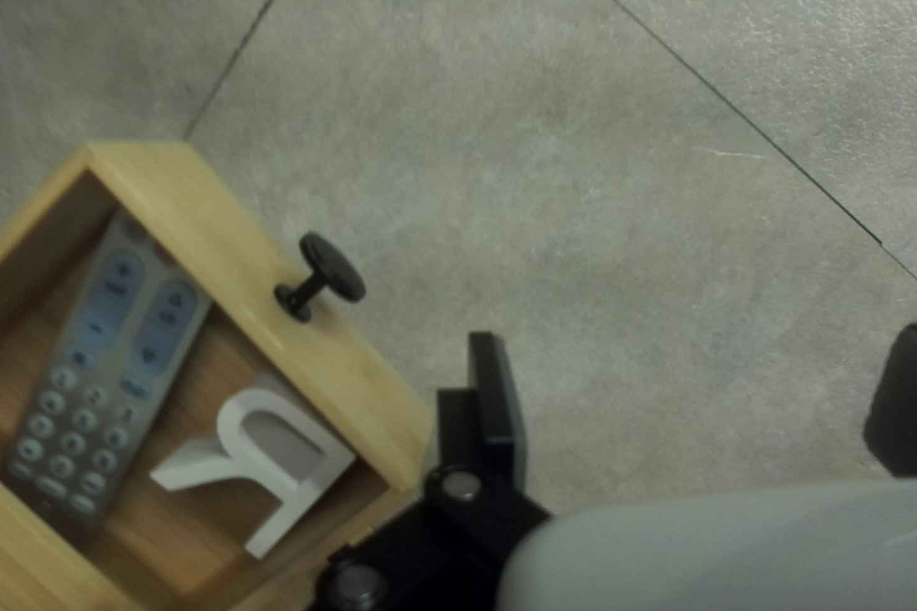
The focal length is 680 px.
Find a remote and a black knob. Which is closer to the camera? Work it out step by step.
Remote: at (112, 378), depth: about 28.1 cm
Black knob: at (330, 267), depth: about 24.7 cm
Comparison: 24.7 < 28.1
Answer: black knob
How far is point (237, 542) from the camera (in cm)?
31.7
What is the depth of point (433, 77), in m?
0.333
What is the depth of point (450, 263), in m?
0.360
